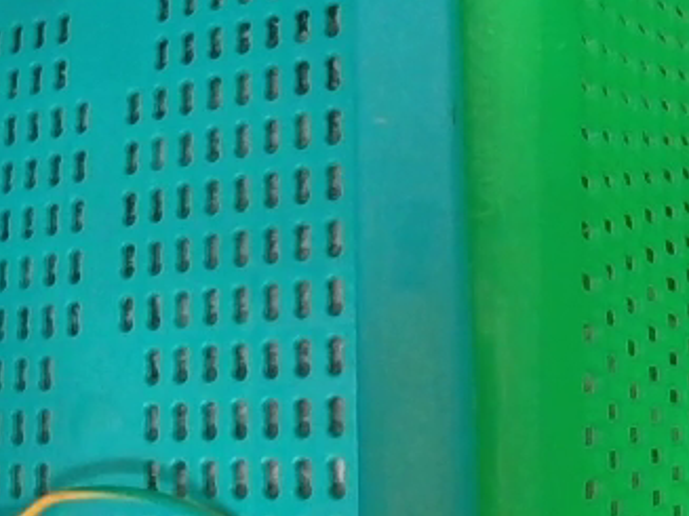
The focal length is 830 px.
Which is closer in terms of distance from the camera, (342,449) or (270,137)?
(342,449)

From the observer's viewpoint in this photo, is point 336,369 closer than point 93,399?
Yes

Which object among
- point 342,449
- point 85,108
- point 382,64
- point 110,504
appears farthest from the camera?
point 85,108

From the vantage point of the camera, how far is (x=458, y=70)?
0.09m

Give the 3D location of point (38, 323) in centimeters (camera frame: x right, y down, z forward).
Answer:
(-8.7, 1.9, 24.2)

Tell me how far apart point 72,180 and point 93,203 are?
0.036 feet

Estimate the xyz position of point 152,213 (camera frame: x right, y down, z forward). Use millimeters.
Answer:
(-53, -12, 235)

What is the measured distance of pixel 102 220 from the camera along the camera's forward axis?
0.24 m

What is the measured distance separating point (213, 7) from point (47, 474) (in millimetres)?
139

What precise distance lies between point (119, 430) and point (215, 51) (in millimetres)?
109

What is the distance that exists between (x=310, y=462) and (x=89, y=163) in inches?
4.33

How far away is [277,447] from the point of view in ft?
0.67

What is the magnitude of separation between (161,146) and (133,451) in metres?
0.09

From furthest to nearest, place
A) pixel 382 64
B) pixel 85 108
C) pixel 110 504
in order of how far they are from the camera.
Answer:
pixel 85 108 → pixel 110 504 → pixel 382 64

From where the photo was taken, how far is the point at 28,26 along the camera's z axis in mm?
266

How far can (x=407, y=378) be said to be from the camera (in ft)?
0.28

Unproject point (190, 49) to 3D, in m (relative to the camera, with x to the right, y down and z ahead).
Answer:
(-0.043, -0.059, 0.244)

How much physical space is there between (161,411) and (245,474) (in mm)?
29

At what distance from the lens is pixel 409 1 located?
99 mm

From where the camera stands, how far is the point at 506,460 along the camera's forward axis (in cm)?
9.3

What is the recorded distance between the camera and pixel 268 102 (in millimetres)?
226

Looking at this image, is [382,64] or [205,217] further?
[205,217]

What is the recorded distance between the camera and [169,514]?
0.21 m
